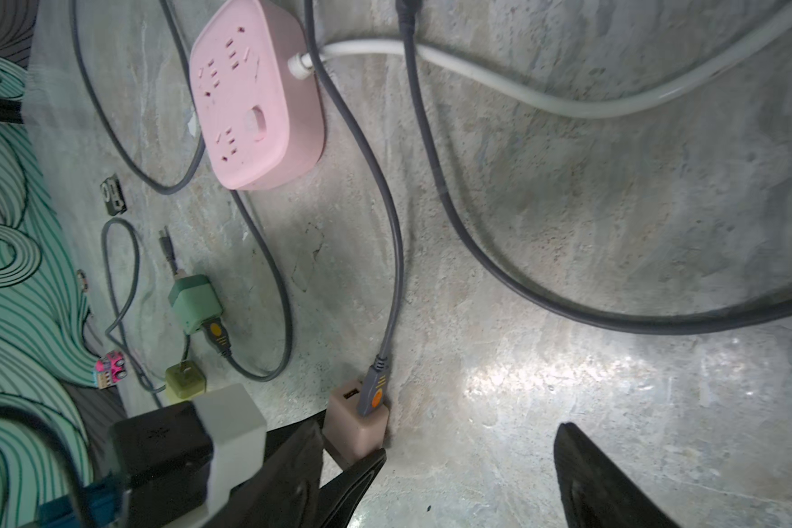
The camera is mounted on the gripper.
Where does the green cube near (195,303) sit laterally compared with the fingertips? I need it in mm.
Left 241 mm
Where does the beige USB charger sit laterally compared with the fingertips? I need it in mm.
Left 55 mm
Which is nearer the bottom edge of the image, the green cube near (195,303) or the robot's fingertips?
The robot's fingertips
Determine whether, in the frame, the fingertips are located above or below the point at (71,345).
Below
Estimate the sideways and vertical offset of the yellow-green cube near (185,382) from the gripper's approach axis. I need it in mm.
Left 296 mm; down 185 mm
